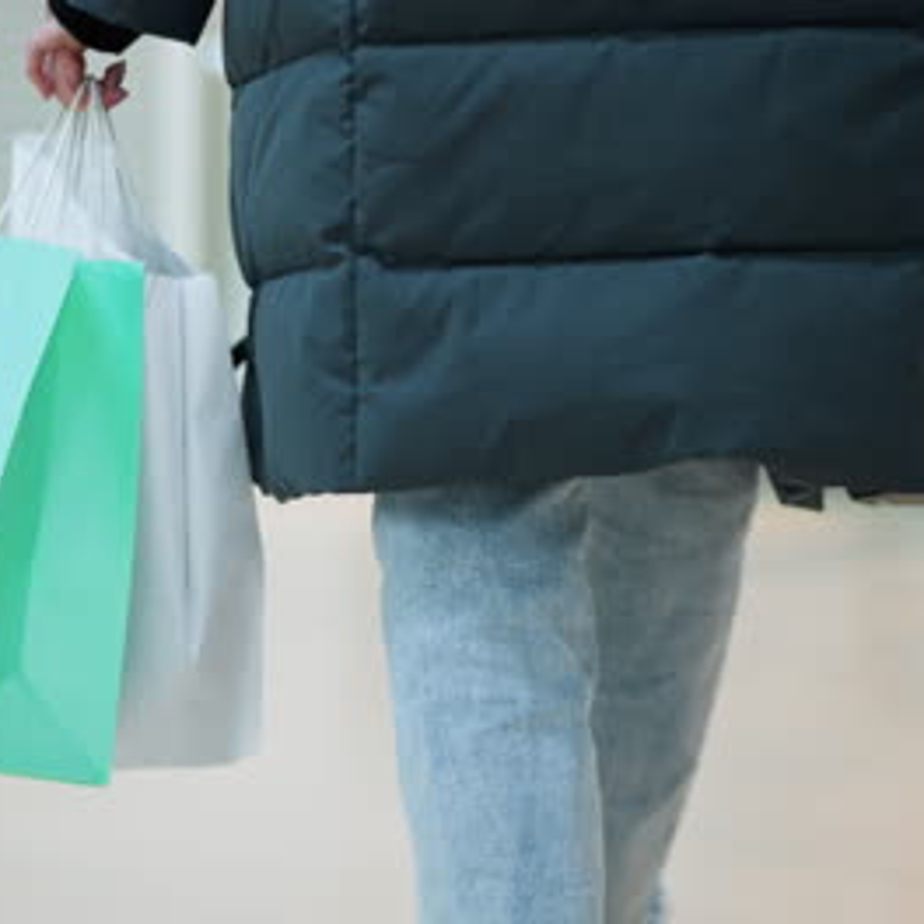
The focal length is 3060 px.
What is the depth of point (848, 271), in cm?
197.3
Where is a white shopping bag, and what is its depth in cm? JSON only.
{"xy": [173, 474], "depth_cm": 214.0}
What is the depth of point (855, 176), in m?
1.968
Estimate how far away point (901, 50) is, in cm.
197.4
